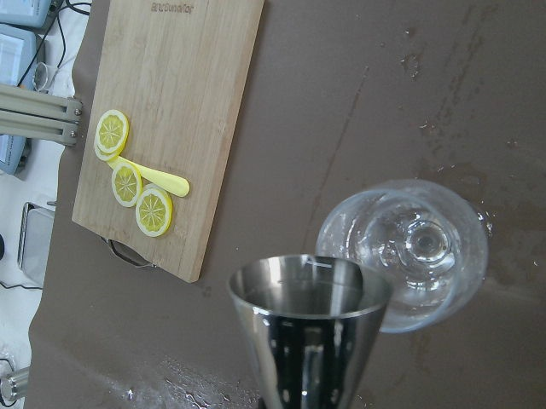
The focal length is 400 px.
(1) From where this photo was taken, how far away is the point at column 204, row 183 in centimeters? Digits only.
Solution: 45.2
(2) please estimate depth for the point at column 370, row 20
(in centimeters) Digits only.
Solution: 36.9
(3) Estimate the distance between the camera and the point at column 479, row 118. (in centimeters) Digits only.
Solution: 32.4
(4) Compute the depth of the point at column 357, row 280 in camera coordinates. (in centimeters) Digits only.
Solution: 17.8
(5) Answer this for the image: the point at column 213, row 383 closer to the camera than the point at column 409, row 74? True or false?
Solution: False.
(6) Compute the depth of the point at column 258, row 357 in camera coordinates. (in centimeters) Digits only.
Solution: 15.1
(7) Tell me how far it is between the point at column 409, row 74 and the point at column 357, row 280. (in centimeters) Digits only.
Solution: 24.5
